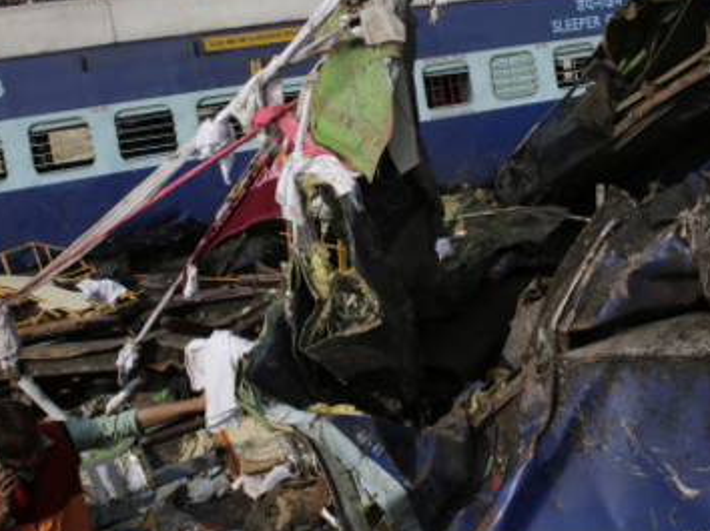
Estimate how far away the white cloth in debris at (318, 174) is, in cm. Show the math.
Opposite edges: (275, 189), (357, 188)
Actual size ≈ 33.9 cm
Apparent size = √((357 − 275)² + (189 − 188)²) = 82 px
Focal length ≈ 900 px
Distance = focal length × actual size / apparent size = 900 × 33.9 / 82 = 372.1 cm
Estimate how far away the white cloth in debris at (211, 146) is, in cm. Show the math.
Opposite edges: (228, 118), (223, 182)
Actual size ≈ 28.8 cm
Apparent size = √((228 − 223)² + (182 − 118)²) = 64 px
Distance = focal length × actual size / apparent size = 900 × 28.8 / 64 = 405.0 cm
